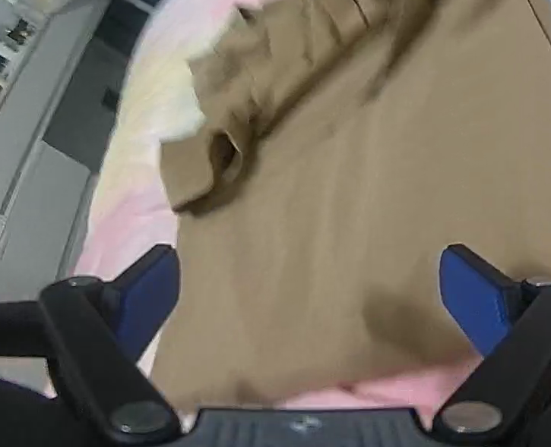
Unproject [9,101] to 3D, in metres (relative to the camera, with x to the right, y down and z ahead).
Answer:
(-0.708, -0.296, 1.351)

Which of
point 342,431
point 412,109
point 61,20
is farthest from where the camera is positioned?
point 61,20

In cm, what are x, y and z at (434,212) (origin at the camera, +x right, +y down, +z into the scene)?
(7.3, -0.4, 25.3)

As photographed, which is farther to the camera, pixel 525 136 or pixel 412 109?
pixel 412 109

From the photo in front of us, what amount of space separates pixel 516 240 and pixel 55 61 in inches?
61.09

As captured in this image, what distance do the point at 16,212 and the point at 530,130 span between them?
1284mm

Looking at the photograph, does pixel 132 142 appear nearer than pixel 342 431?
No

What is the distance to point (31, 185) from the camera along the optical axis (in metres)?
1.326

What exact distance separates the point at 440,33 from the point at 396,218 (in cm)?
11.2

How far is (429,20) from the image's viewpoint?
0.304m

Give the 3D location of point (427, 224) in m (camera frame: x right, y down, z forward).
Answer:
(0.069, 0.001, 0.253)

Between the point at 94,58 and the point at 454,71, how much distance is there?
199.1cm

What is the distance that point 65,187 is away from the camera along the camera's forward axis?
1.398 m

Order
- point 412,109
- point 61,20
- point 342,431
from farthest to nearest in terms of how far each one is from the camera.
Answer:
point 61,20
point 412,109
point 342,431

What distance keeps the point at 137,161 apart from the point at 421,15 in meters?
0.377

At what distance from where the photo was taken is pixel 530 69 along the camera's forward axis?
0.789 ft

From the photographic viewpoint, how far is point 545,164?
218mm

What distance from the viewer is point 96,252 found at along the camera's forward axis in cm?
58.0

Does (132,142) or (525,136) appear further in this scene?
(132,142)

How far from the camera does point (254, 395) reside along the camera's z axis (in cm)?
30.0

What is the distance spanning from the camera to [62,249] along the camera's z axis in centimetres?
134.2

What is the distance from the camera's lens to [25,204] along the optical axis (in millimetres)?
1298

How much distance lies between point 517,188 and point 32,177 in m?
1.326
